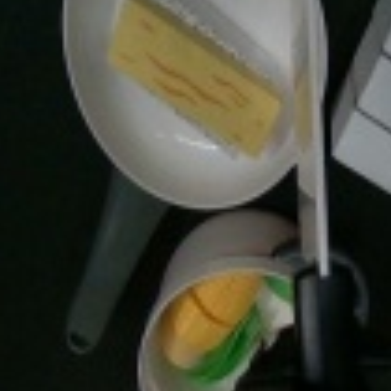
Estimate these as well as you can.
Quick one: depth of the yellow wedge seen at (187, 35)? I need it in cm. Leave out the unit. Answer: 25.8
Who's closer to the camera, pixel (180, 363) or pixel (139, 20)? Answer: pixel (139, 20)
Roughly how far is pixel (16, 128) from pixel (98, 158) in the actual scene? I need it in cm. Leave out the unit. Answer: 4.2
From where this photo was taken, how far away is pixel (16, 128)? I need it in cm. Leave out the unit. Answer: 32.4
how about pixel (79, 325), is it farther than 10 cm from the camera Answer: yes
How far back from the lens is pixel (98, 158)? I need it in cm. Leave out the unit. Answer: 32.4
If you measured straight from pixel (65, 374) to the yellow wedge seen at (187, 35) with a ruler, what would you get? I need it in cm. Leave out the unit. Answer: 20.7
